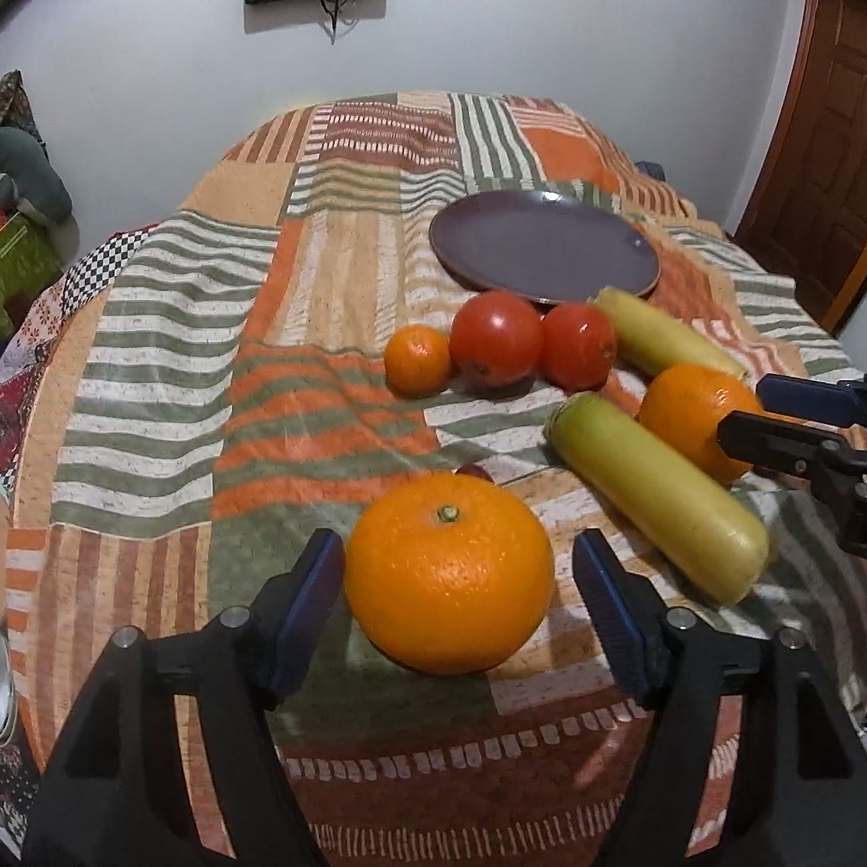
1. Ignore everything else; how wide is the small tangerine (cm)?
Around 3.5 cm.
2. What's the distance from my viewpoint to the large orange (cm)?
Around 10.4 cm.
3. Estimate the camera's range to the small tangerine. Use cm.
Around 21.1 cm.
